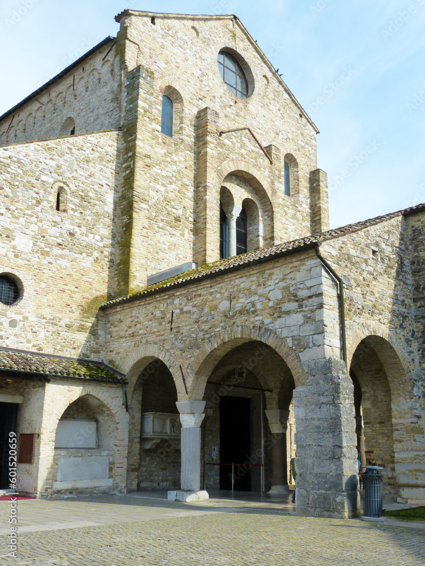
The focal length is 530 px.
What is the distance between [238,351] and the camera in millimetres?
15000

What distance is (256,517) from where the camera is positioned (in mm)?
9219

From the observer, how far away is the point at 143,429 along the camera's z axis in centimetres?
1412

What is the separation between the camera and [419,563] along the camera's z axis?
19.2ft

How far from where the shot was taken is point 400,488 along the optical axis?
11.3 meters

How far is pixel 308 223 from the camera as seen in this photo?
21766 mm

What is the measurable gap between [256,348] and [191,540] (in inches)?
327

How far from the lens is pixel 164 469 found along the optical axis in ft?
48.4

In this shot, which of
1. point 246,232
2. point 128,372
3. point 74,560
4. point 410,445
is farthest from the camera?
point 246,232

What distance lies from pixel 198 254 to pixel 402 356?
770 centimetres

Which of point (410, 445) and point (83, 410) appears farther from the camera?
point (83, 410)

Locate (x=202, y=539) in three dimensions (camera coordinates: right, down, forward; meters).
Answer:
(-0.14, 3.39, 6.99)

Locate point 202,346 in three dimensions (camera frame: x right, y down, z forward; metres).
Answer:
(-0.23, 1.42, 11.76)

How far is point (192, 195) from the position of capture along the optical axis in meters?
17.8

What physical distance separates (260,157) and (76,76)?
747 centimetres

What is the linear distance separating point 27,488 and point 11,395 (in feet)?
6.98

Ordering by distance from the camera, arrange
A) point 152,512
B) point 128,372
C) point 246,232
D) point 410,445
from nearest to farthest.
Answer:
point 152,512, point 410,445, point 128,372, point 246,232

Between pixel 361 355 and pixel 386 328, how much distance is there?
1.40 m

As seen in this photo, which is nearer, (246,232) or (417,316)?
(417,316)

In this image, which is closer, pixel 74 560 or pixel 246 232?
pixel 74 560

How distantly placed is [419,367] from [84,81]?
587 inches

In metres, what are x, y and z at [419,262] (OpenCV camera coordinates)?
(5.00, -0.50, 12.80)

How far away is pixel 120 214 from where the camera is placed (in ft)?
52.3
